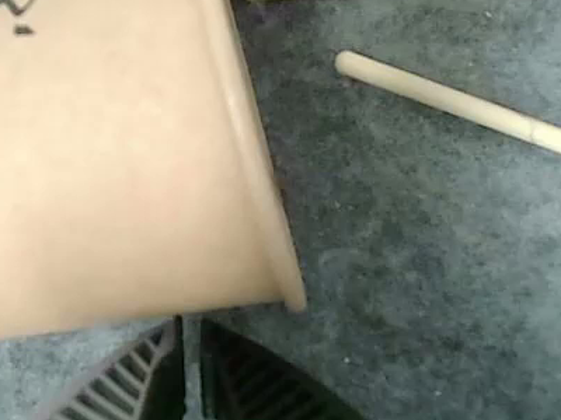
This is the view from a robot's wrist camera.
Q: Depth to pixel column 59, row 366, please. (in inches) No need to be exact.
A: 5 in
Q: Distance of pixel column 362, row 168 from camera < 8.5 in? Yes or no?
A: yes
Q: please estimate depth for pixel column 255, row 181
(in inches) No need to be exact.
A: 3 in
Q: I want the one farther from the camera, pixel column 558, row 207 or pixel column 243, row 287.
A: pixel column 558, row 207
